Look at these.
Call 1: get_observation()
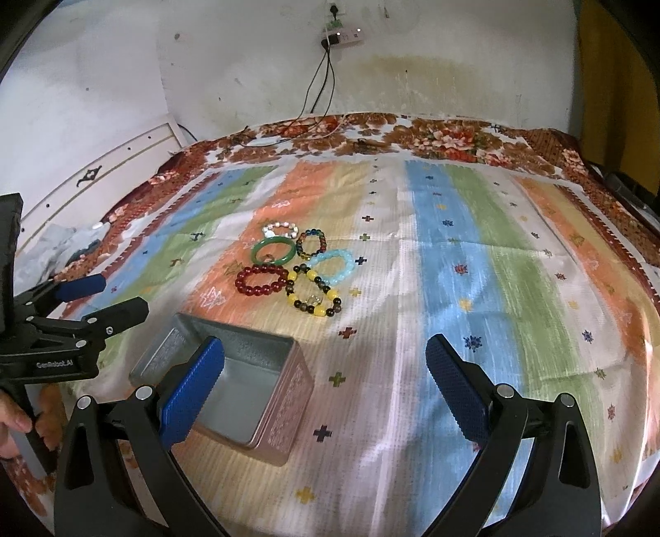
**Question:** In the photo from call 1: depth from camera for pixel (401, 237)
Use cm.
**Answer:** 37.8

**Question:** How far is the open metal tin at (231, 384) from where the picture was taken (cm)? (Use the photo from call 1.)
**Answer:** 22.3

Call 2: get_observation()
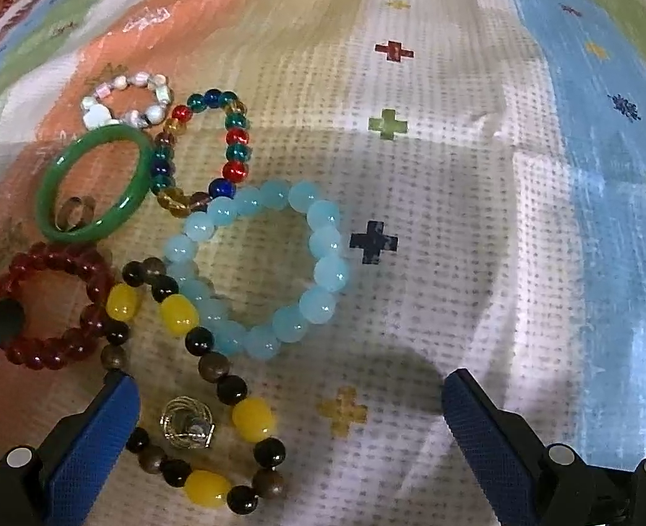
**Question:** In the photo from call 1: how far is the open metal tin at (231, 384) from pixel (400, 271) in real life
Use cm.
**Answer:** 24.6

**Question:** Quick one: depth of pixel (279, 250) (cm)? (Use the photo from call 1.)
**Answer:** 40.1

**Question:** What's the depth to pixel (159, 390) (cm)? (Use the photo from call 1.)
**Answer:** 6.4

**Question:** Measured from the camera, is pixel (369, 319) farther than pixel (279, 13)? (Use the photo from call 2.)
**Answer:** no

